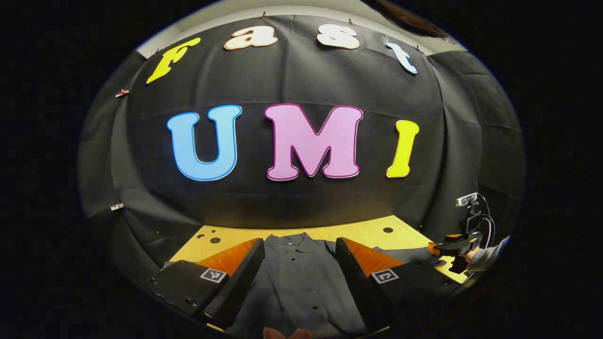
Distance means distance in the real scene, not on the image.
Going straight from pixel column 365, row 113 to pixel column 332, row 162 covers 256 mm.
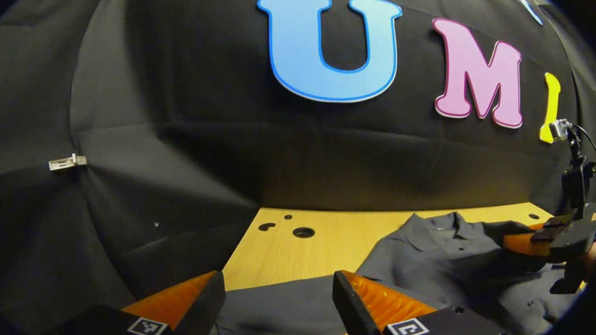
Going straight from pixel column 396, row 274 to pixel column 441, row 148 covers 379 mm.
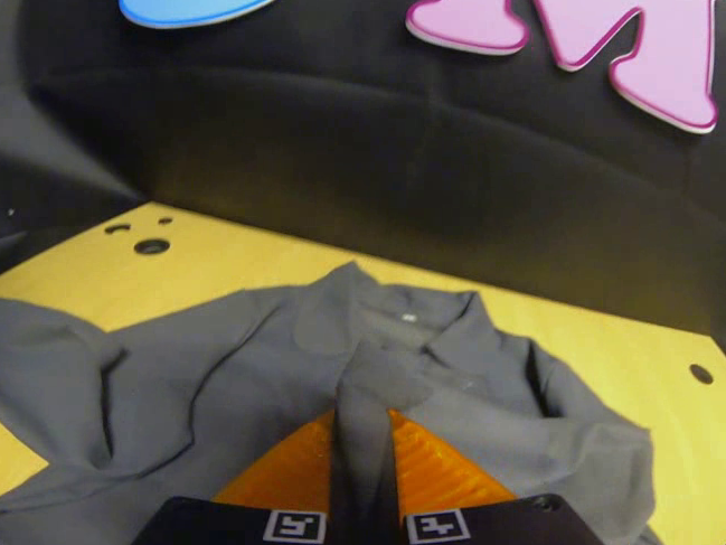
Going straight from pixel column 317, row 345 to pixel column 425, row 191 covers 230 mm.
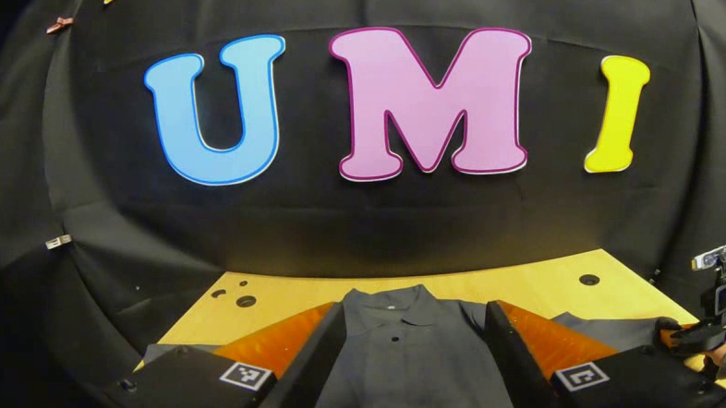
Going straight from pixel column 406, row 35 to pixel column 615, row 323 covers 757 mm.
